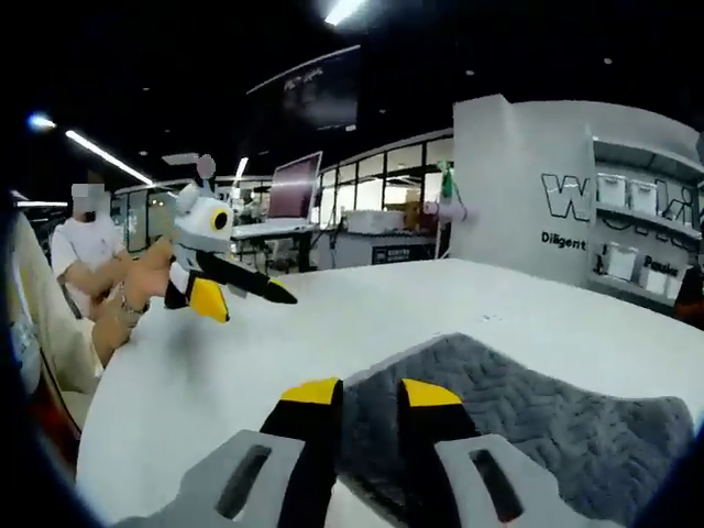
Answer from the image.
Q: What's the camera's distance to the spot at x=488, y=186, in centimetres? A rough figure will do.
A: 224 centimetres
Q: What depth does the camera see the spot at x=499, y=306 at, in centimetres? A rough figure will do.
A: 44 centimetres
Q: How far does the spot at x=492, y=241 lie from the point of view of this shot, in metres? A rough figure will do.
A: 2.33 metres
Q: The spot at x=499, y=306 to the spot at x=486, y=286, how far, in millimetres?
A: 167 millimetres
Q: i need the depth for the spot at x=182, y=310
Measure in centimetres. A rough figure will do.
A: 35 centimetres
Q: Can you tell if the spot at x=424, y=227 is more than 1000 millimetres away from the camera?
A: yes
